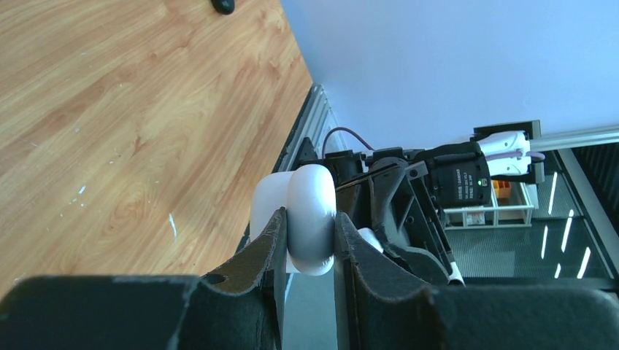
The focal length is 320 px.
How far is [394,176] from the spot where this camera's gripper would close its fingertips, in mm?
87

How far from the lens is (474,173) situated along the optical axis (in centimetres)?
29.8

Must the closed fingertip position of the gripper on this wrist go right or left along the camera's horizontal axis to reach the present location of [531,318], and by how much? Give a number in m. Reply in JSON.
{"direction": "right", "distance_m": 0.024}

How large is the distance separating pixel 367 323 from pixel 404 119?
0.865 meters

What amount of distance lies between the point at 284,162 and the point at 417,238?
0.419 meters

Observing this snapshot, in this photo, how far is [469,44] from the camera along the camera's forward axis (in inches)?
27.64

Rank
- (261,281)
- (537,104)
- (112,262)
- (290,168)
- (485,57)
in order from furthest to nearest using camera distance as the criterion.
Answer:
(537,104), (485,57), (290,168), (112,262), (261,281)

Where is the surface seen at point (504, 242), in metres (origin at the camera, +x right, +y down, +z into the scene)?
(2.254, 0.766, 3.724)

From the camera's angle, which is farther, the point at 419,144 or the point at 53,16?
the point at 419,144

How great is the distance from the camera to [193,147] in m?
0.409

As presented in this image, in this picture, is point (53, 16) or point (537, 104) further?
point (537, 104)

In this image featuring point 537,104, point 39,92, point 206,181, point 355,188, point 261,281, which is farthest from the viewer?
point 537,104

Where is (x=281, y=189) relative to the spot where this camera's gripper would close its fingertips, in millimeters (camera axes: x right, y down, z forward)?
(-16, -11, 18)

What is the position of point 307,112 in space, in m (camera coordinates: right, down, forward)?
(-0.018, -0.157, 0.757)

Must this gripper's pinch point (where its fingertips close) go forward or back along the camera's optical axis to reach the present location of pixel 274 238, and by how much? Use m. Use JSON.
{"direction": "back", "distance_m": 0.046}

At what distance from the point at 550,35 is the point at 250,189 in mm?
693

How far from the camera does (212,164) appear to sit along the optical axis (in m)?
0.437

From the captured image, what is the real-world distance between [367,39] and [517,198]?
4056 millimetres

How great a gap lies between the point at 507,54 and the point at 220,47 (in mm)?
619

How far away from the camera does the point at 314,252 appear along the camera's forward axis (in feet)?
0.449

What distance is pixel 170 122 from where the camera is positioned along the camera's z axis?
0.378 meters

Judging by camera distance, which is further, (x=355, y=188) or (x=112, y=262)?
(x=112, y=262)

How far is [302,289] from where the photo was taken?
0.626 m

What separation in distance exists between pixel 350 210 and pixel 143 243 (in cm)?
24.3

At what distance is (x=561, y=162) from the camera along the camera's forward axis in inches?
156.54

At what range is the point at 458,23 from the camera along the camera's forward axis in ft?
2.222

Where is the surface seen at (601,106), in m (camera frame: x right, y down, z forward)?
(0.671, -0.167, 0.732)
